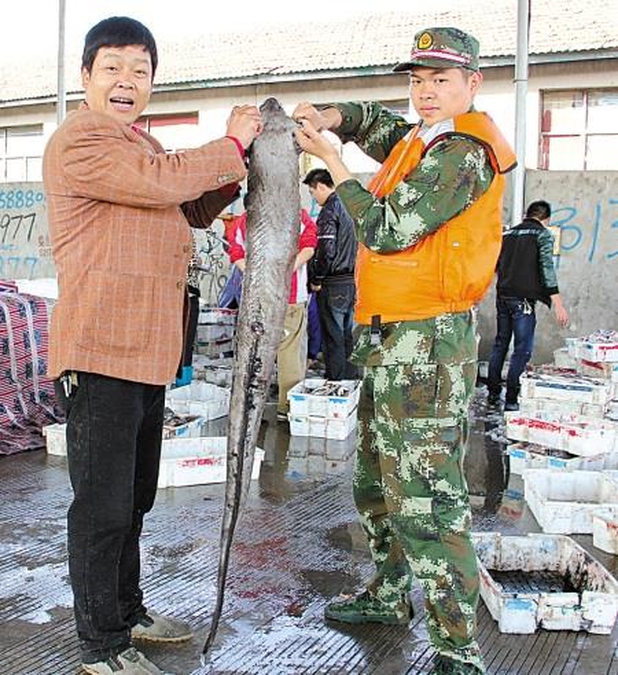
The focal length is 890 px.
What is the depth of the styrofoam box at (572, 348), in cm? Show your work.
Edges: (575, 338), (575, 359)
Physical span ≈ 22.5 cm
Apparent span = 359 − 338 = 21 px
Distance from the camera = focal length × physical span ÷ apparent span = 890 × 22.5 ÷ 21 = 953.6 cm
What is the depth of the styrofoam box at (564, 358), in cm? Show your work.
Edges: (553, 362), (576, 362)
Physical span ≈ 25.5 cm
Apparent span = 576 − 553 = 23 px
Distance from the camera = focal length × physical span ÷ apparent span = 890 × 25.5 ÷ 23 = 986.7 cm
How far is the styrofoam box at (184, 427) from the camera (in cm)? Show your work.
Edges: (163, 429), (203, 426)
Physical span ≈ 30.6 cm
Apparent span = √((203 − 163)² + (429 − 426)²) = 40 px
Distance from the camera = focal length × physical span ÷ apparent span = 890 × 30.6 ÷ 40 = 680.9 cm
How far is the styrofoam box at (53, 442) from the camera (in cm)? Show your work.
Edges: (56, 423), (56, 456)
Physical span ≈ 24.0 cm
Apparent span = 456 − 423 = 33 px
Distance from the camera = focal length × physical span ÷ apparent span = 890 × 24.0 ÷ 33 = 647.3 cm
